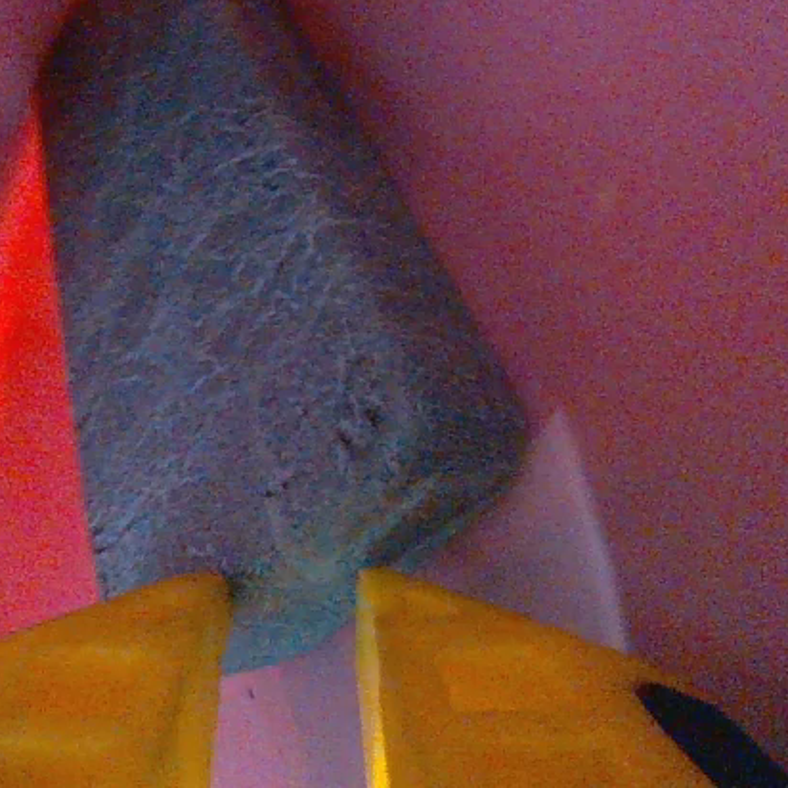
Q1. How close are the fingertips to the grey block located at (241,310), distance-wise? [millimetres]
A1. 38 millimetres.

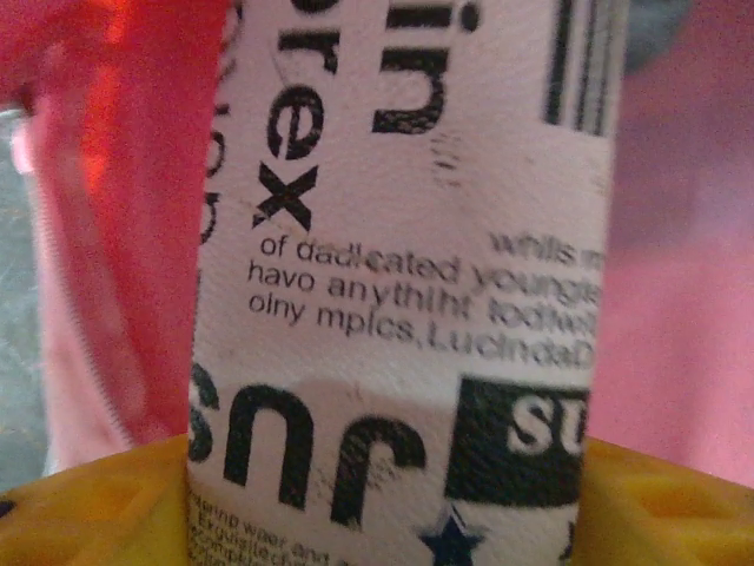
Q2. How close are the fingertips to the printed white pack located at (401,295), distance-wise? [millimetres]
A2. 46 millimetres.

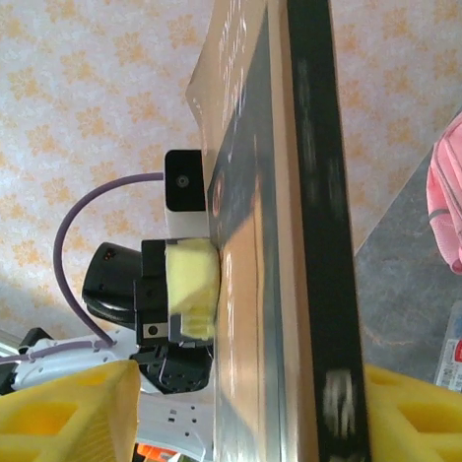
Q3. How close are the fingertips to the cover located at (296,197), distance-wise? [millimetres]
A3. 52 millimetres.

